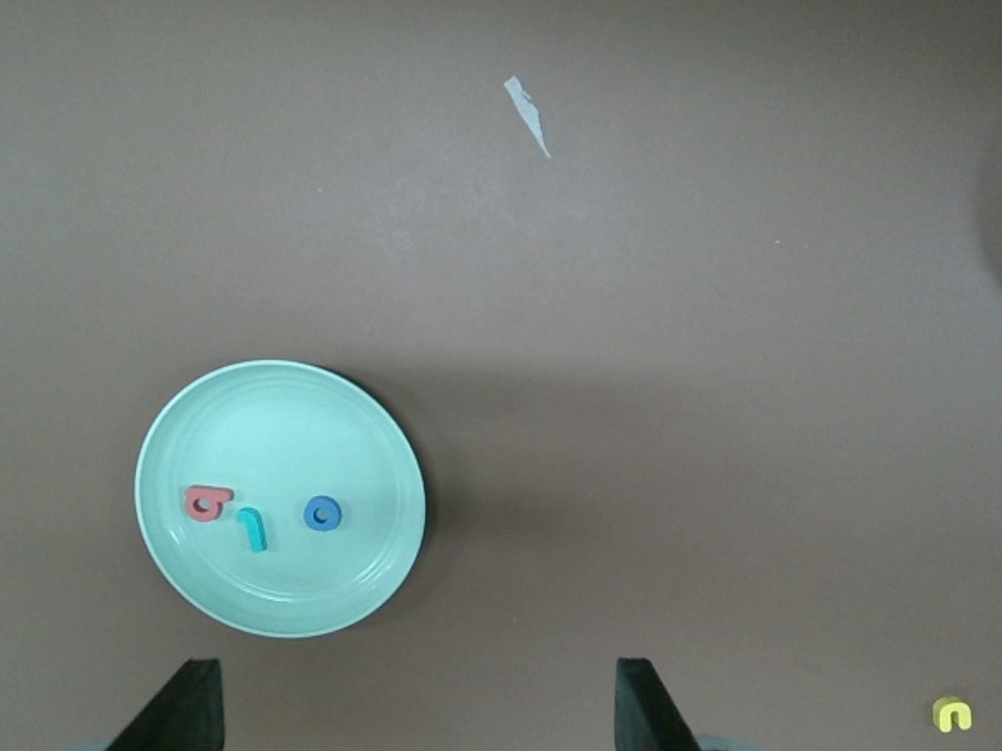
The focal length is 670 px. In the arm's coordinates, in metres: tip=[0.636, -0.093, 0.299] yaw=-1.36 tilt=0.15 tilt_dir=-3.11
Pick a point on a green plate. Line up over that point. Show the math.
Green plate: at (283, 434)
Spot straight below the gripper: (459, 407)
Offset right in the image ≈ -0.123 m
Offset up in the image ≈ -0.018 m
Image right, in the arm's axes = (cos(yaw), sin(yaw)) = (cos(-1.36), sin(-1.36)) = (0.209, -0.978)
Image up, in the arm's axes = (-sin(yaw), cos(yaw)) = (0.978, 0.209)
Move = offset right · image right + offset up · image up = -0.123 · (0.209, -0.978) + (-0.018) · (0.978, 0.209) = (-0.043, 0.117) m
New position = tip + move = (0.636, -0.093) + (-0.043, 0.117) = (0.593, 0.024) m
Length of the move = √((-0.043)² + 0.117²) = 0.125 m
Lined up already (within 0.02 m)? 0.125 ≥ 0.02, so no
